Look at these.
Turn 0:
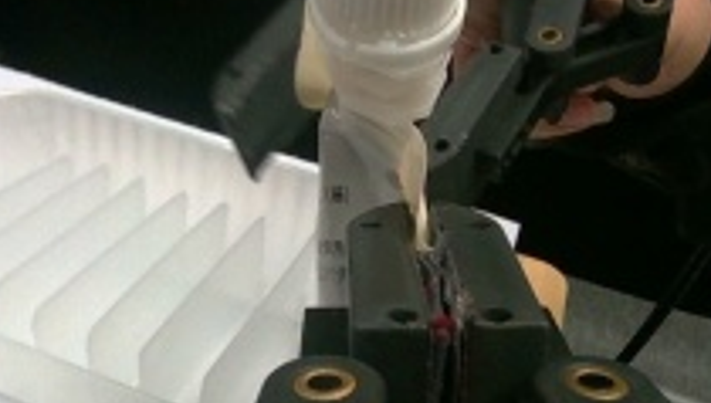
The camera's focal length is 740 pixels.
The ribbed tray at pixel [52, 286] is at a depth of 33 centimetres.
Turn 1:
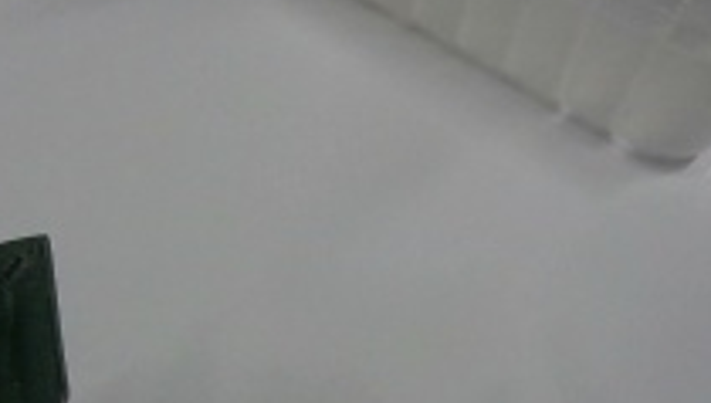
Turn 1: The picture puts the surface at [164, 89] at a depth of 28 centimetres.
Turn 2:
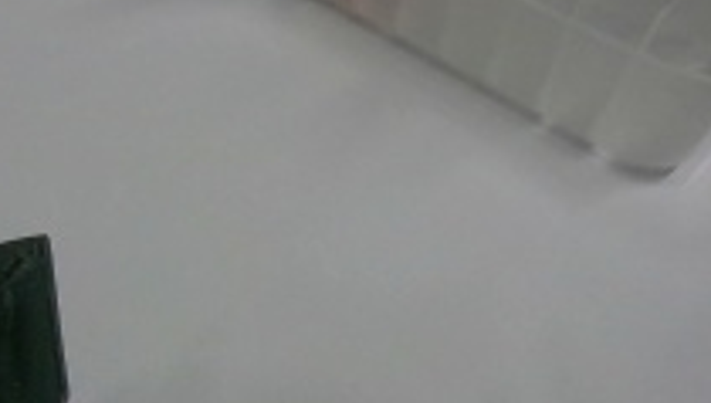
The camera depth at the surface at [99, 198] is 25 centimetres.
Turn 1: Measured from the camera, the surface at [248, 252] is 23 centimetres away.
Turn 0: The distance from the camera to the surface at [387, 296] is 8 centimetres.
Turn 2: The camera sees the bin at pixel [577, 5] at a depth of 27 centimetres.
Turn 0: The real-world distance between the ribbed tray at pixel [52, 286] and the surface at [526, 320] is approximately 30 centimetres.
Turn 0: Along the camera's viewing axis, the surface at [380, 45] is 9 centimetres out.
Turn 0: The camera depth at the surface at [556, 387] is 7 centimetres.
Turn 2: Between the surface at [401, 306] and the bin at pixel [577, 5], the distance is 13 centimetres.
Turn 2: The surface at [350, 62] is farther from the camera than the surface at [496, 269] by 8 centimetres.
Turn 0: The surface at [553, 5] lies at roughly 16 centimetres from the camera.
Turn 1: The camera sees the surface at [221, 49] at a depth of 31 centimetres.
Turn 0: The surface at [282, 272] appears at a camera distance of 40 centimetres.
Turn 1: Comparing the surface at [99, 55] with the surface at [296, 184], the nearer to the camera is the surface at [296, 184].
